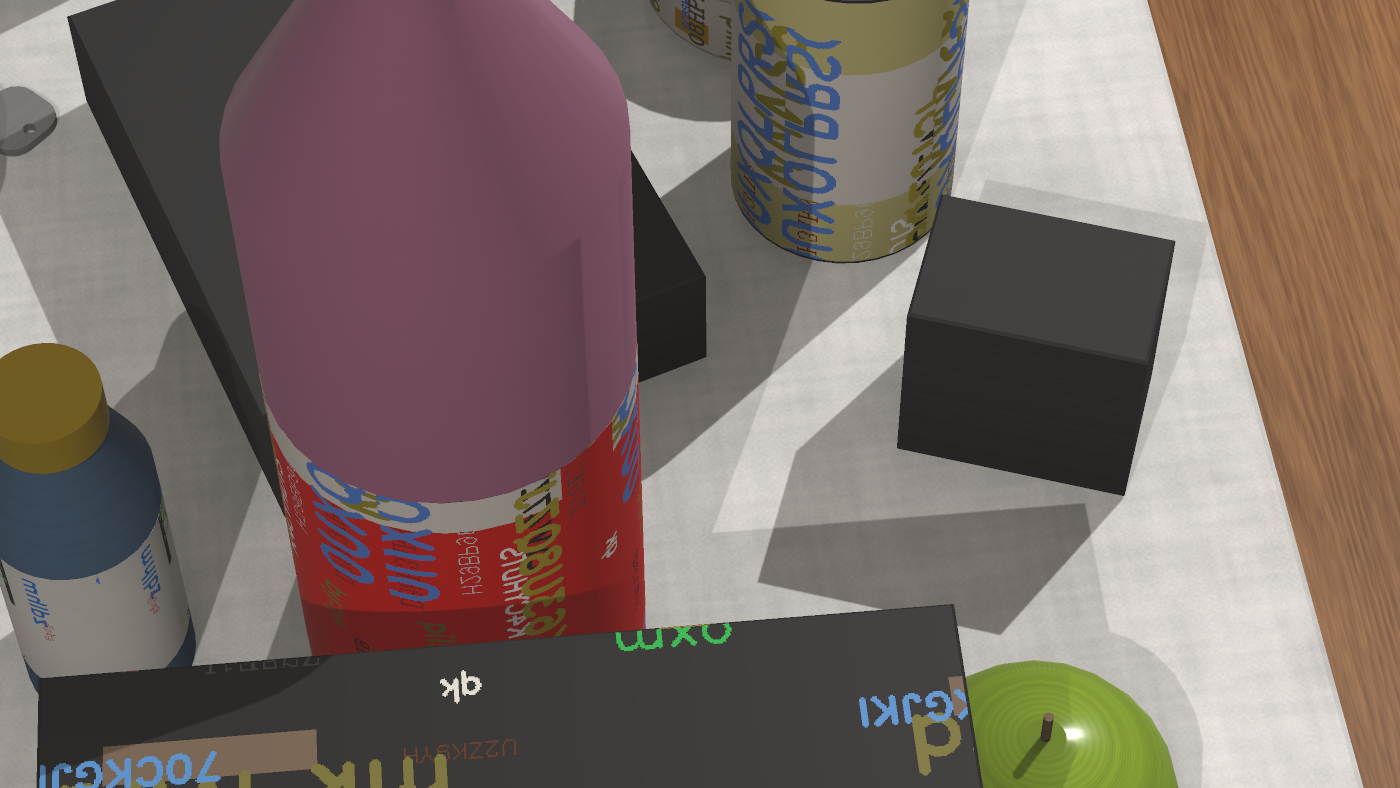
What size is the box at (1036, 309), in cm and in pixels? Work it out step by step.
Actual size ≈ 7.5 cm
Edges: (1004, 470), (1055, 217)
Size in pixels = √((1055 - 1004)² + (470 - 217)²) = 258 px
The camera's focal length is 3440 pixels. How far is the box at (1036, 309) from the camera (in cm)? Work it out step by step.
Depth = focal length × actual size / size in pixels = 3440 × 7.5 / 258 = 100.0 cm
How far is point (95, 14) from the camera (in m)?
1.01
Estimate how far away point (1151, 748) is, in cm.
85.0
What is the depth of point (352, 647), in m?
0.84
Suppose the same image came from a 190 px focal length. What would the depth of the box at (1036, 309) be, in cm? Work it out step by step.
Depth = focal length × actual size / size in pixels = 190 × 7.5 / 258 = 5.5 cm
